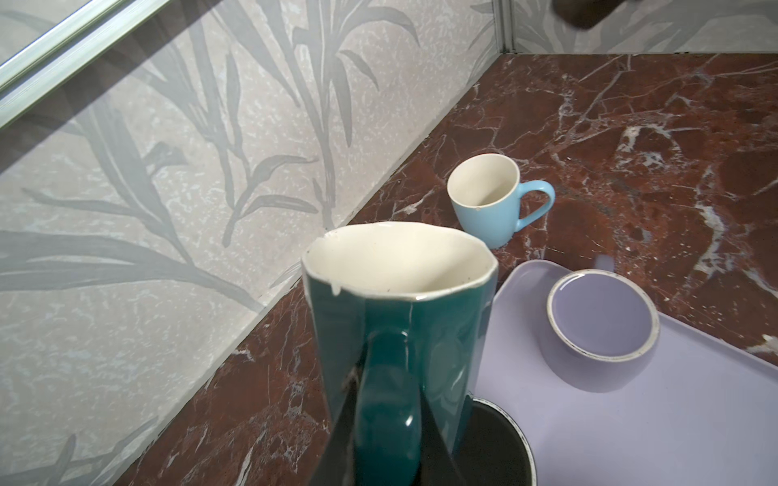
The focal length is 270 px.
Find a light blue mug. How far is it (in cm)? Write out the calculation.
Pixel: (484, 188)
Endpoints: (470, 158), (523, 227)
Span in pixels = sqrt((523 - 470)^2 + (227 - 158)^2) = 87 px
Actual span: about 11.3 cm
Depth = focal length * actual span / span in pixels = 270 * 11.3 / 87 = 35.1 cm
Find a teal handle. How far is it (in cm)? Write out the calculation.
Pixel: (387, 422)
Endpoints: (356, 408), (420, 408)
Span in pixels = 420 - 356 = 64 px
Actual span: about 1.6 cm
Depth = focal length * actual span / span in pixels = 270 * 1.6 / 64 = 6.8 cm
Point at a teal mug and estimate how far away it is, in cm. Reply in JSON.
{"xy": [409, 267], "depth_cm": 15.4}
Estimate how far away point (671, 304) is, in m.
0.279
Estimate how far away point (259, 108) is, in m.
0.419
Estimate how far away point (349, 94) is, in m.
0.502
